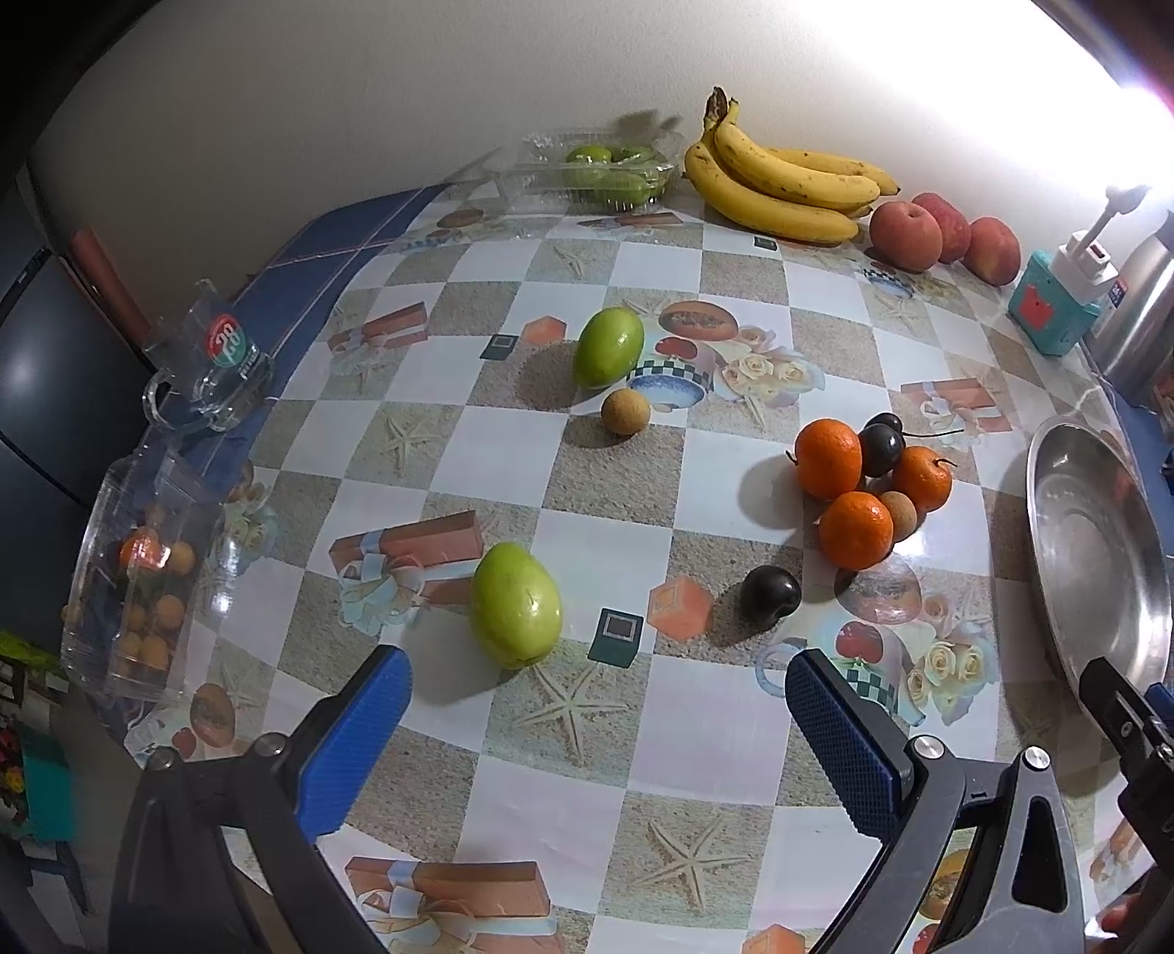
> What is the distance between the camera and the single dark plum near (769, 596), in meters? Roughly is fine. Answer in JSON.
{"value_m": 0.18}
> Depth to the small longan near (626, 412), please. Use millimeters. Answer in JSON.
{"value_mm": 224}
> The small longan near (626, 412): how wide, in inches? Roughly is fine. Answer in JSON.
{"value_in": 1}
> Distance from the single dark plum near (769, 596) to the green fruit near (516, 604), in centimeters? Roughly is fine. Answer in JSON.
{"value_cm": 10}
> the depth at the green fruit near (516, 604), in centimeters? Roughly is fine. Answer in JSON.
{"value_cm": 17}
